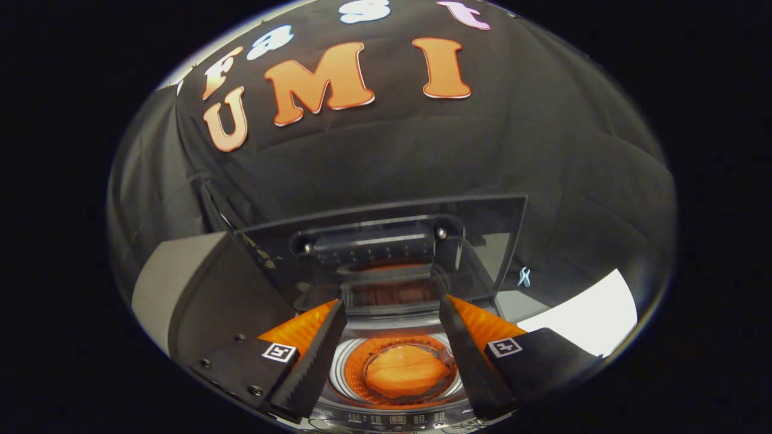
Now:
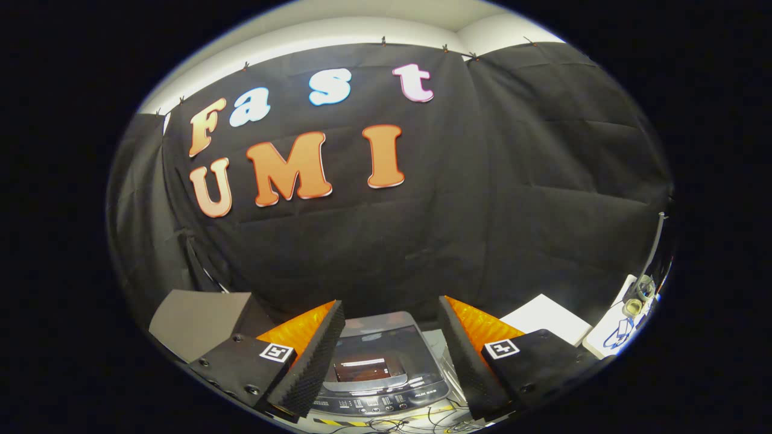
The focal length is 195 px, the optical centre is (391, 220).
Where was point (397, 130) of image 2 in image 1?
[456, 45]
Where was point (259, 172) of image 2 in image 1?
[279, 89]
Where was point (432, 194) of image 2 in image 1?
[504, 116]
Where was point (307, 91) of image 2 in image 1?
[337, 16]
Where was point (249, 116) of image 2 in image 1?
[269, 47]
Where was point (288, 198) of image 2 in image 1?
[316, 111]
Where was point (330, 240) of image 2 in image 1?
[373, 163]
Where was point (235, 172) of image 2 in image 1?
[251, 97]
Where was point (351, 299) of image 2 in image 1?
hidden
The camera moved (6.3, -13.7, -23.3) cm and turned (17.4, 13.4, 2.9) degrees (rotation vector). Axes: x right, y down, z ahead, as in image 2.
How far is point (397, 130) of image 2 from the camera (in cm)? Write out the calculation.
Match in image 1: (456, 45)
Lens distortion: too large to triangulate
Depth ≈ 87.0 cm
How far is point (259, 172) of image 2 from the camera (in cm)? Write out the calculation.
Match in image 1: (279, 89)
Lens distortion: too large to triangulate
Depth ≈ 72.9 cm
